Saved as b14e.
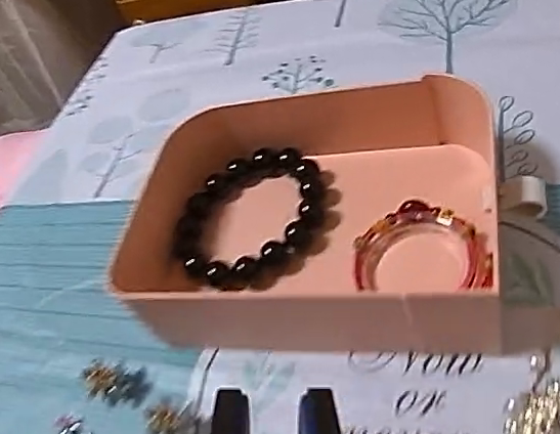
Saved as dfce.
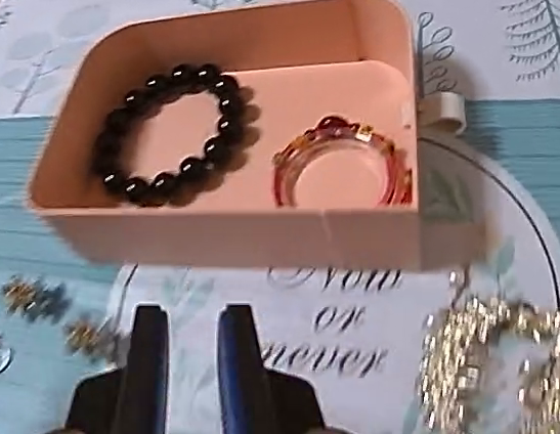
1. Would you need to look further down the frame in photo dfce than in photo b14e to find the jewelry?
no
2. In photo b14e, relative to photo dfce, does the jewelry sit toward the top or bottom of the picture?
bottom
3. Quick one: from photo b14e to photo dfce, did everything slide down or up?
up
